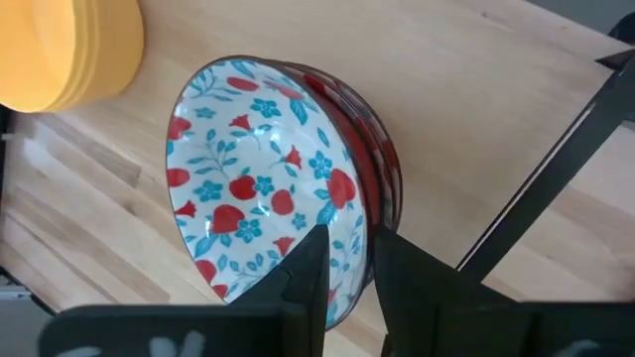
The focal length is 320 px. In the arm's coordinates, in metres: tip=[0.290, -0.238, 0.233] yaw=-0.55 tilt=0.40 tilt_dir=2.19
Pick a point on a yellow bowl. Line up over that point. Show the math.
Yellow bowl: at (71, 40)
Spot straight below the gripper: (393, 181)
Offset right in the image: about -0.171 m
Offset up in the image: about 0.079 m
Image right, in the arm's axes = (cos(yaw), sin(yaw)) = (cos(-0.55), sin(-0.55)) = (0.853, -0.523)
Image up, in the arm's axes = (-sin(yaw), cos(yaw)) = (0.523, 0.853)
Move = offset right * image right + offset up * image up = -0.171 * (0.853, -0.523) + 0.079 * (0.523, 0.853) = (-0.105, 0.157) m
Target = tip + move = (0.290, -0.238) + (-0.105, 0.157) = (0.185, -0.081) m
Length of the move = sqrt((-0.105)^2 + 0.157^2) = 0.189 m
Lined up before moving (within 0.02 m)? 0.189 >= 0.02, so no
